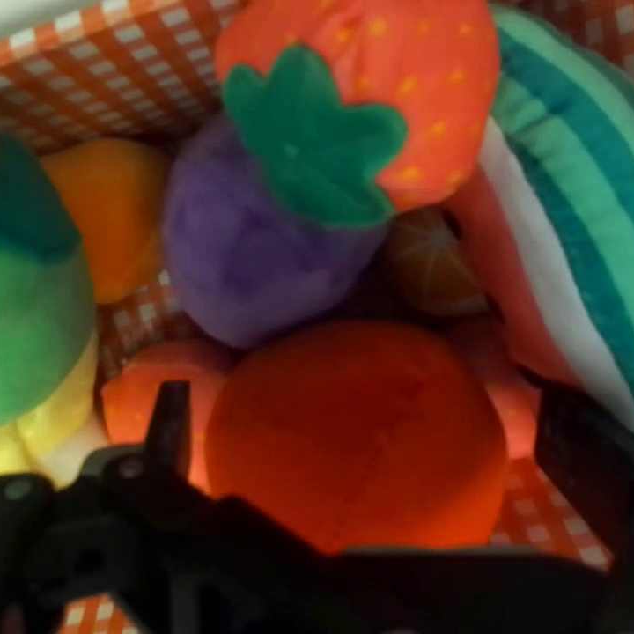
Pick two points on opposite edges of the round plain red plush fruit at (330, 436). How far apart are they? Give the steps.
Real span ≈ 7.0 cm
Endpoints: (206, 442), (502, 428)
Span in the image = sqrt((502 - 206)^2 + (442 - 428)^2) = 296 px
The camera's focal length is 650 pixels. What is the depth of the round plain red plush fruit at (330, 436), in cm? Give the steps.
Depth = focal length * real span / span in the image = 650 * 7.0 / 296 = 15.4 cm
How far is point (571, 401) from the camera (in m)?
0.142
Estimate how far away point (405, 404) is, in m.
0.145
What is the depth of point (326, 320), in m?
0.175
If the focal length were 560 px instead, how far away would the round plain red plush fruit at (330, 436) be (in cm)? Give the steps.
Depth = focal length * real span / span in the image = 560 * 7.0 / 296 = 13.2 cm
